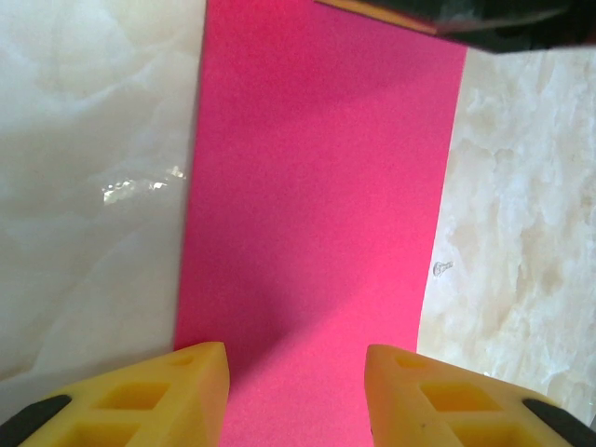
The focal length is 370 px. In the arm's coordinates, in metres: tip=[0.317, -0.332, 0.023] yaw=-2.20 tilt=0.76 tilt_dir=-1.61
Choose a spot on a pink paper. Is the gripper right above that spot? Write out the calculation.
Pink paper: at (328, 102)
Where the gripper would land: (267, 345)
Offset right in the image ~ 0.020 m
Offset up in the image ~ 0.071 m
Image right, in the arm's axes = (cos(yaw), sin(yaw)) = (cos(-2.20), sin(-2.20)) = (-0.589, -0.808)
Image up, in the arm's axes = (-sin(yaw), cos(yaw)) = (0.808, -0.589)
Move = offset right * image right + offset up * image up = 0.020 * (-0.589, -0.808) + 0.071 * (0.808, -0.589) = (0.046, -0.058) m
Target = tip + move = (0.317, -0.332) + (0.046, -0.058) = (0.363, -0.390) m
Distance to move = sqrt(0.046**2 + (-0.058)**2) = 0.074 m
Lined up (within 0.02 m)? 0.074 >= 0.02, so no
